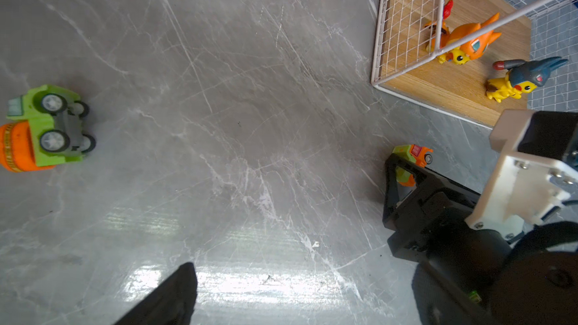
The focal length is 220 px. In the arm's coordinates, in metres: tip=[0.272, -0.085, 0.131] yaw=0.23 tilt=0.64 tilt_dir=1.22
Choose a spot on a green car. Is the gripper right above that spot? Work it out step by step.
Green car: at (53, 108)
Where the gripper would land: (255, 216)
Offset right in the picture: about -0.129 m
Offset up in the picture: about 0.077 m
Picture right, in the arm's axes = (cos(yaw), sin(yaw)) = (cos(0.23), sin(0.23)) = (0.974, 0.228)
Picture up, in the arm's axes = (-sin(yaw), cos(yaw)) = (-0.228, 0.974)
Move = offset right * picture right + offset up * picture up = -0.129 * (0.974, 0.228) + 0.077 * (-0.228, 0.974) = (-0.143, 0.046) m
Goal = tip + move = (0.272, -0.085) + (-0.143, 0.046) = (0.129, -0.039) m
Distance to move = sqrt((-0.143)^2 + 0.046^2) = 0.150 m
Lined up (within 0.02 m)? 0.150 >= 0.02, so no
